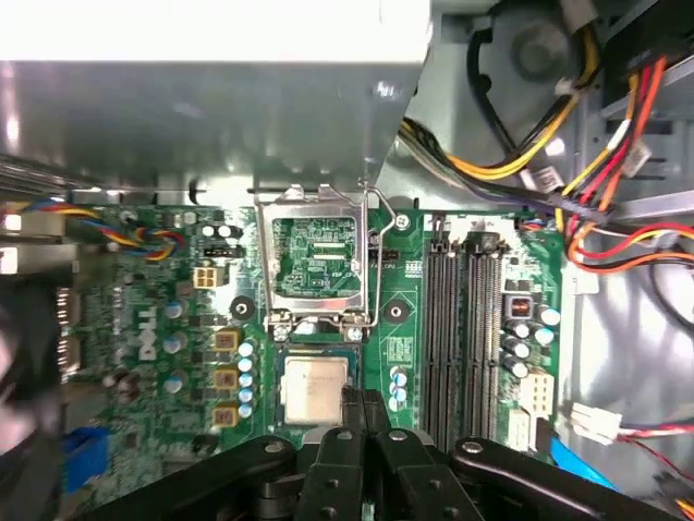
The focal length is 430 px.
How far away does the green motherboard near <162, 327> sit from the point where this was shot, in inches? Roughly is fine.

8 inches

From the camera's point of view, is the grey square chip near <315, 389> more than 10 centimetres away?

Yes

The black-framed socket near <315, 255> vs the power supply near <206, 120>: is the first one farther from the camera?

Yes

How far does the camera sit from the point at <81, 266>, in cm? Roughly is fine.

19 centimetres

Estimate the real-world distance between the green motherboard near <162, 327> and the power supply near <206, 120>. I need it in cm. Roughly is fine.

14 centimetres

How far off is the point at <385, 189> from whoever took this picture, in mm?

222 millimetres

